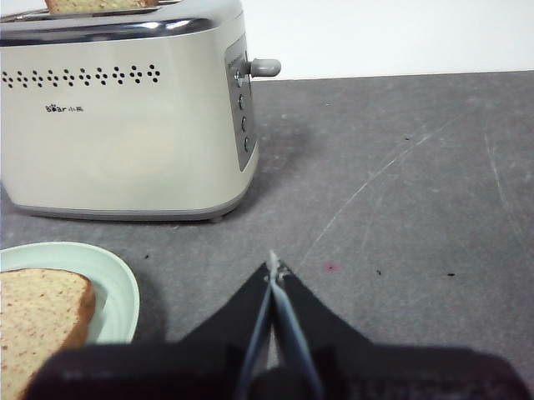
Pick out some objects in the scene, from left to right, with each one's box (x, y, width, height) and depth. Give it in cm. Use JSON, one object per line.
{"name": "bread slice", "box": [0, 268, 95, 132], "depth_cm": 25.4}
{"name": "light green plate", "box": [0, 242, 139, 101], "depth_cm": 26.7}
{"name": "cream toaster", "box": [0, 0, 280, 220], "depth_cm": 29.3}

